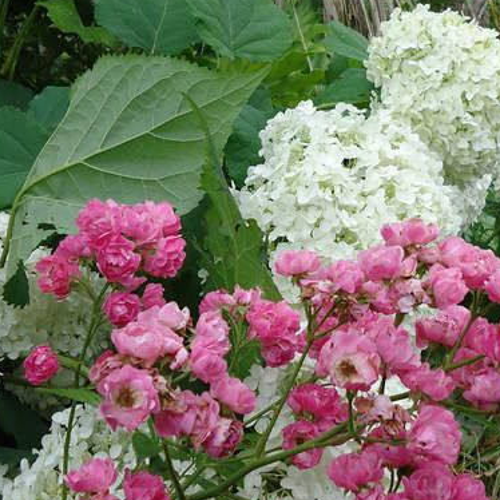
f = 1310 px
Prompt: If I'm looking through this camera, how far away is the large green leaf at <130, 141>?
Response: 75.7 centimetres.

Prompt: What depth would a depth sensor at the camera report for the pink rose cluster at <326, 403>?
Response: 65.2 centimetres.

